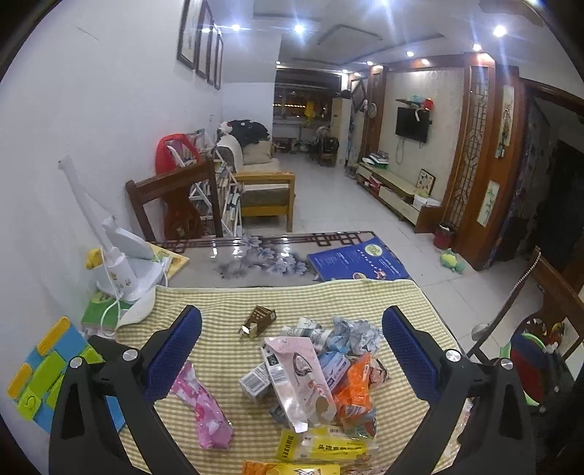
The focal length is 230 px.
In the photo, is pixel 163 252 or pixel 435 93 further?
pixel 435 93

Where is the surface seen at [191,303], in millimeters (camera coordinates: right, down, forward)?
(-231, 130, 470)

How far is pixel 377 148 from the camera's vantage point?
3655mm

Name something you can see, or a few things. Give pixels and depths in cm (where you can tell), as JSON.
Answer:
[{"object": "patterned table", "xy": [256, 259], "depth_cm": 63.0}, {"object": "blue book", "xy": [360, 261], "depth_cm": 62.9}, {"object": "blue-and-green toy", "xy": [40, 373]}, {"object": "small brown box", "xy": [259, 320], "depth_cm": 42.9}, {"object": "yellow checked mat", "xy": [321, 303], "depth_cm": 49.9}, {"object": "orange wrapper", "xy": [356, 391], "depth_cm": 26.0}]

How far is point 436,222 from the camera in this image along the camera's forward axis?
92.68 inches

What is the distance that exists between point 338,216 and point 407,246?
889 mm

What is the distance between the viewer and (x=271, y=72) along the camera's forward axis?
2713 mm

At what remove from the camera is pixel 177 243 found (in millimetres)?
675

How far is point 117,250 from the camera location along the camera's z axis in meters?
0.370

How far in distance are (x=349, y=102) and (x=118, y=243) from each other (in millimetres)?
5092

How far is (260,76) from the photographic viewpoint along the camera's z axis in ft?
8.949

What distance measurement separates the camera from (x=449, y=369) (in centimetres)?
5.4

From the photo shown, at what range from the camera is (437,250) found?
2119mm

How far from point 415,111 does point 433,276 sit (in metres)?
2.238

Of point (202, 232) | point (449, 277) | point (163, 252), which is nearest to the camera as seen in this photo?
point (163, 252)

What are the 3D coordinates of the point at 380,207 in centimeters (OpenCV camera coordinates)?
(126.0, -54.9, 299.1)

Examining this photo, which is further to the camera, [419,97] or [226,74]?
[226,74]

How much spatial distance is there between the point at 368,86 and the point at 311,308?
15.055 ft
